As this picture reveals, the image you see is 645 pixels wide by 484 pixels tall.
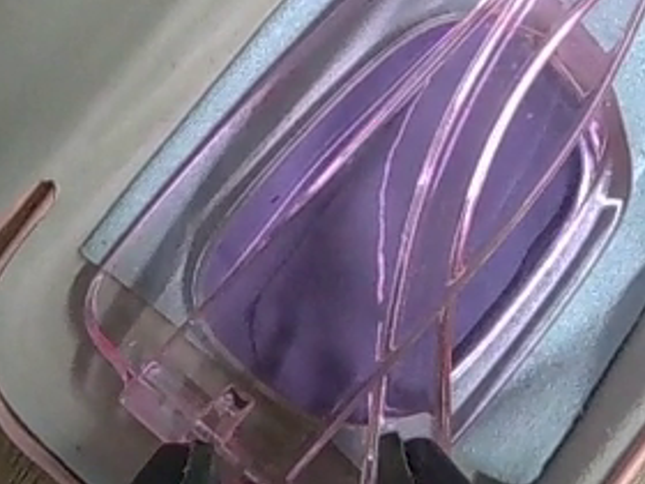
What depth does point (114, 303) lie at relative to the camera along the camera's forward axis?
108 mm

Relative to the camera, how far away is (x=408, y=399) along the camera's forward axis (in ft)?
0.355

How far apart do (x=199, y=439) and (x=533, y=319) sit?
0.138ft

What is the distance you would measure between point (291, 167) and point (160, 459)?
1.50 inches

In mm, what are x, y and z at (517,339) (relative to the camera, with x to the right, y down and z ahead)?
(23, 11, 109)

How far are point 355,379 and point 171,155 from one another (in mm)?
34

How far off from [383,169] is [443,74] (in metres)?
0.014

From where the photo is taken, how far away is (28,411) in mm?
111

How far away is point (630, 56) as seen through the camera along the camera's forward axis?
0.111 meters

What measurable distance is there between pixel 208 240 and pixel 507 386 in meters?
0.039

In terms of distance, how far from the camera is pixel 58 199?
106mm

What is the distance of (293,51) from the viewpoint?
0.353 ft

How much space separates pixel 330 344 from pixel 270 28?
3.8 cm

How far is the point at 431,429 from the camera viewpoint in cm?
10.9

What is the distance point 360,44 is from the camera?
108mm

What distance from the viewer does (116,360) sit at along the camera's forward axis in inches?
4.27

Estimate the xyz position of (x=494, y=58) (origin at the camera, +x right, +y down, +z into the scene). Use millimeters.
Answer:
(21, -22, 109)

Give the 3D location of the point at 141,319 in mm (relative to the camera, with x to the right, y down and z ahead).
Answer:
(-22, 9, 108)
